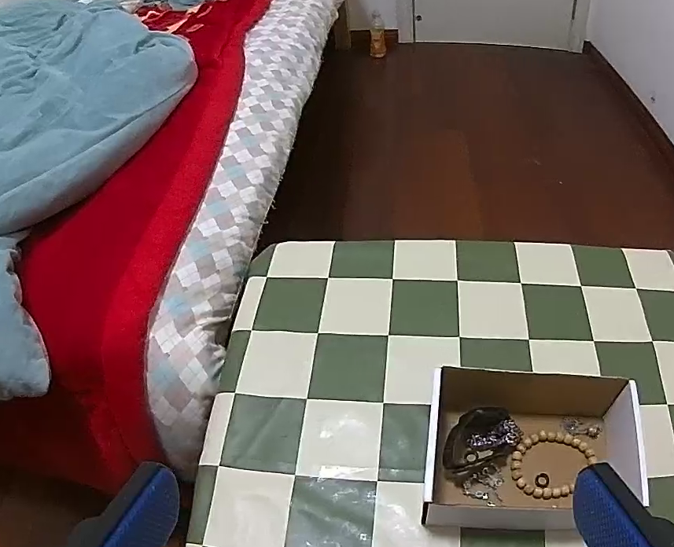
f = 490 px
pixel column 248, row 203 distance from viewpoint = 71 centimetres
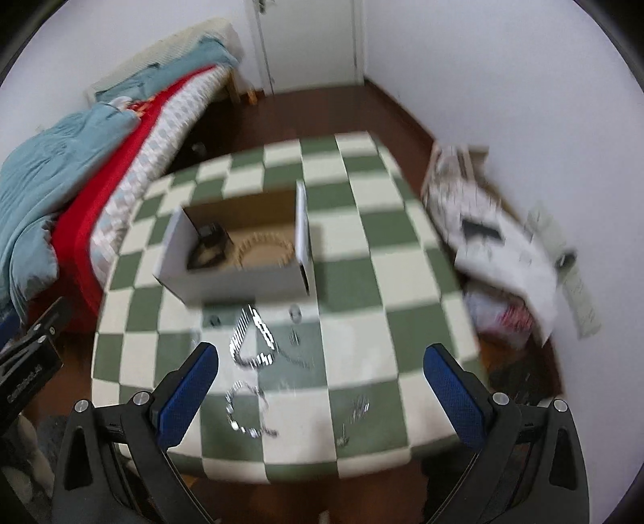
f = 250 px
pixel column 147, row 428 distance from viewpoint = 5 centimetres
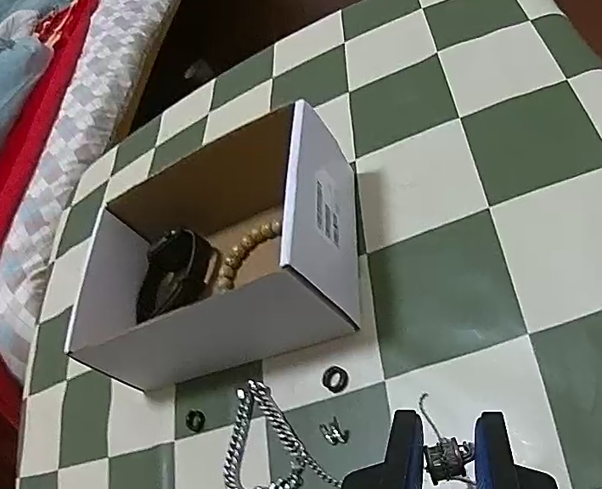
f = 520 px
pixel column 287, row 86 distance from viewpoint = 46 centimetres
